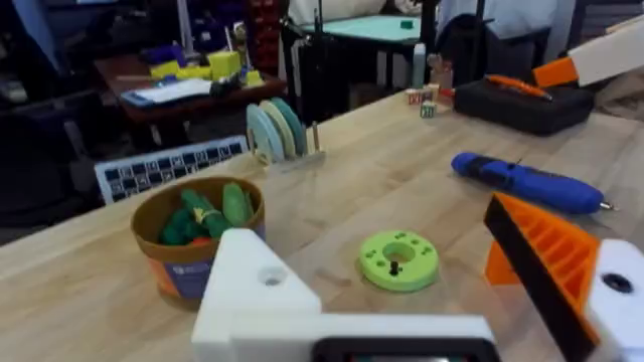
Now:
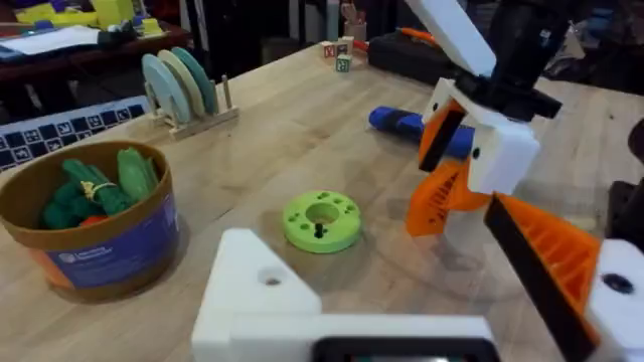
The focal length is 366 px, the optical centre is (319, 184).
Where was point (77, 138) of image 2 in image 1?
[186, 169]
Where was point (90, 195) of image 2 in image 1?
[199, 220]
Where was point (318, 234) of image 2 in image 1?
[393, 272]
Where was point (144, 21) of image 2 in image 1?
[248, 73]
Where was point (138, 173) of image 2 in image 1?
[238, 204]
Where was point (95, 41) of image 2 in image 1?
[208, 91]
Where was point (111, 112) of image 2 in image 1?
[214, 148]
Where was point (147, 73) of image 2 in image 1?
[250, 120]
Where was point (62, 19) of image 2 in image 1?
[184, 73]
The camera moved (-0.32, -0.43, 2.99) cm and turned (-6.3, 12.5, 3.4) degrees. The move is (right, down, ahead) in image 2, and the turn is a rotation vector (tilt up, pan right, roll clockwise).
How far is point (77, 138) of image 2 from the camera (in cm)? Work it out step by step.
Match in image 1: (186, 169)
Lens distortion: small
With the camera's turn undone = (186, 169) rotated by (6.3, -12.5, -3.4) degrees = (82, 136)
Disparity in x = 82 - 77 = 5 px, too small to triangulate
Depth: about 137.8 cm
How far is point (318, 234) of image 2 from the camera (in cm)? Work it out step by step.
Match in image 1: (393, 272)
Lens distortion: small
With the camera's turn undone = (393, 272) rotated by (6.3, -12.5, -3.4) degrees = (315, 227)
Disparity in y = 227 - 234 = -7 px, too small to triangulate
Depth: about 38.5 cm
